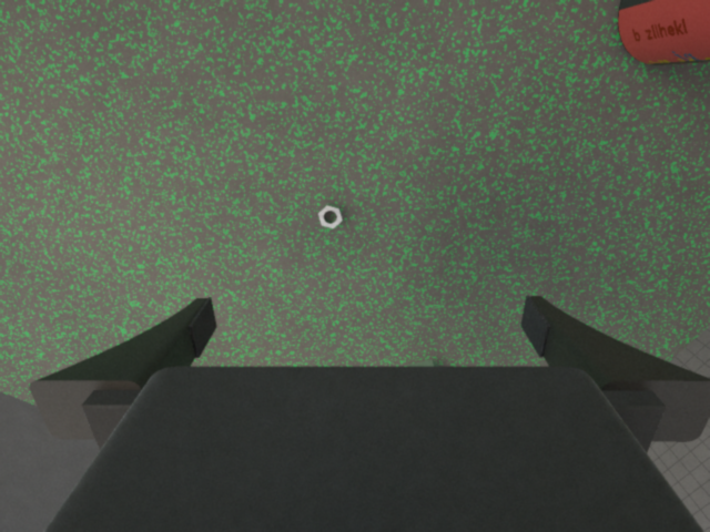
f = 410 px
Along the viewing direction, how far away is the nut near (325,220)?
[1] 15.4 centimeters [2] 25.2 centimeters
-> [2]
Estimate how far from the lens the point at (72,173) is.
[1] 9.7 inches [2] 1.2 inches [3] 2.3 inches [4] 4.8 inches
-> [1]
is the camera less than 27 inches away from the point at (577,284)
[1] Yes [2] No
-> [1]
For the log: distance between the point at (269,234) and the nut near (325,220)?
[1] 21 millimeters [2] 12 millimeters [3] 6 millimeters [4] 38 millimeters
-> [4]
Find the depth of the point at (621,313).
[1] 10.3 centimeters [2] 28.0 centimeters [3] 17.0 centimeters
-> [2]
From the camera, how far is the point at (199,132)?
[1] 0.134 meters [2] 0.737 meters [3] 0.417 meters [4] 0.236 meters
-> [4]
